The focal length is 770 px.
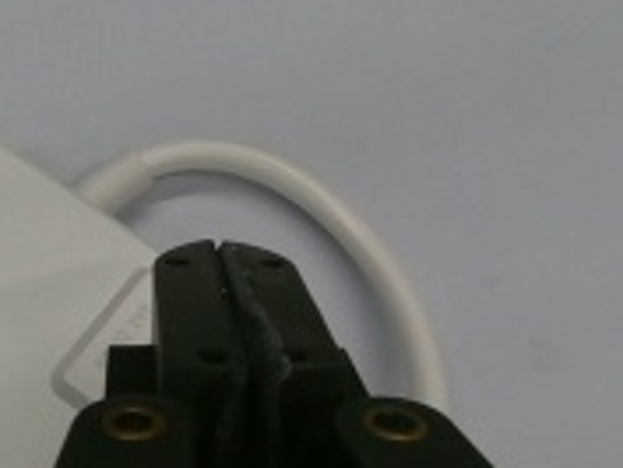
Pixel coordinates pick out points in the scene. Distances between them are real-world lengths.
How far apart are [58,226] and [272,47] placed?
3.39 inches

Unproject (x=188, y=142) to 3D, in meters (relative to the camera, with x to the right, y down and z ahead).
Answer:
(-0.028, -0.020, 0.171)

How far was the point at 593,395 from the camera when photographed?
0.18 m

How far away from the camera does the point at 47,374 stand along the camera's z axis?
0.407 feet

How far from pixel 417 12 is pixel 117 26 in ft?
0.26

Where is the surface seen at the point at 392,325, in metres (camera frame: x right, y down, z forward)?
(0.017, 0.020, 0.172)

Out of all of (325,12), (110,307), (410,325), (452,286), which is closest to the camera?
(110,307)

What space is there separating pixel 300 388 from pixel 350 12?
0.15 meters

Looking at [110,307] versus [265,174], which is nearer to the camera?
[110,307]

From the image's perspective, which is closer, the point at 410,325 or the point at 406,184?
the point at 410,325

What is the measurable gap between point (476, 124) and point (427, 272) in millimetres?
45

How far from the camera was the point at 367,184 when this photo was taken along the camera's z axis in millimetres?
188

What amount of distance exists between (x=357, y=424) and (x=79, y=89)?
132 mm

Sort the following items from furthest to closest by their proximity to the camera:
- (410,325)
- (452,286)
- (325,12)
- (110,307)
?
1. (325,12)
2. (452,286)
3. (410,325)
4. (110,307)

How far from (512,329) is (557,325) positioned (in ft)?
0.04

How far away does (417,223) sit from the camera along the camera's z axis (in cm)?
18.6

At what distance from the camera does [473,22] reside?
22.0 centimetres

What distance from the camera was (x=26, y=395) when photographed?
0.399 ft

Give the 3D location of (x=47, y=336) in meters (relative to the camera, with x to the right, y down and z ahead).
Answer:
(-0.046, 0.018, 0.127)

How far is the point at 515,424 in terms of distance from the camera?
16.9cm

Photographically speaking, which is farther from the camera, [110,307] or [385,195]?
[385,195]

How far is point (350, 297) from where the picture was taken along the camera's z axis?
0.567ft

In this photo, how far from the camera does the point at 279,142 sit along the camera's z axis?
0.616 feet
